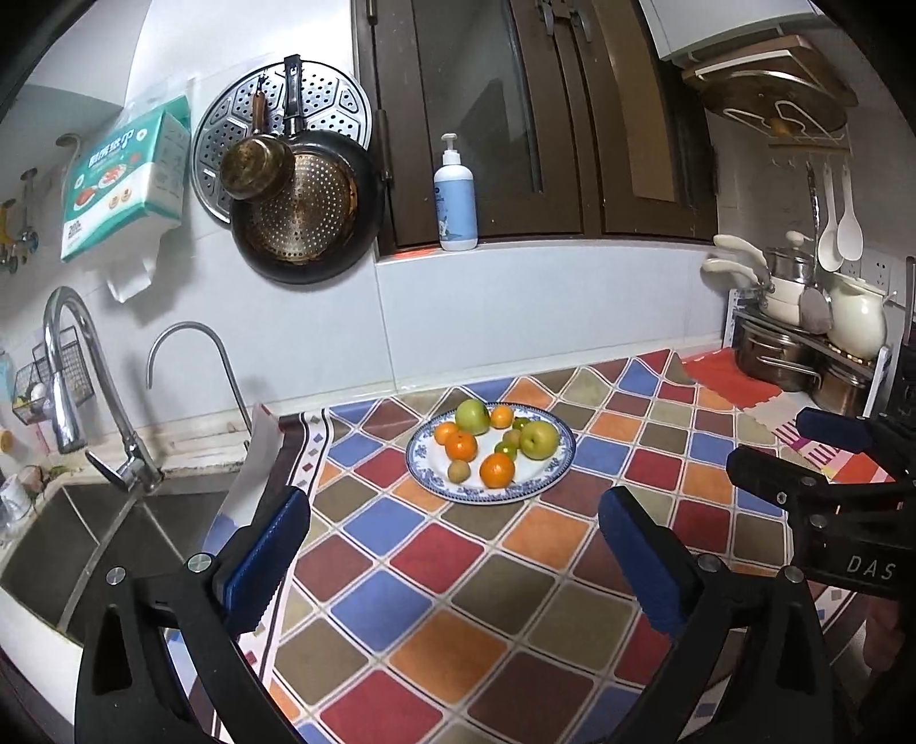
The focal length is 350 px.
Query: Answer true or false: the green apple at [539, 438] is to the left of the tap at [186, 324].
Result: False
Query: If the image is given a quarter turn clockwise, would the green apple at [539, 438] end up above or below the tap at [186, 324]?
Result: Below
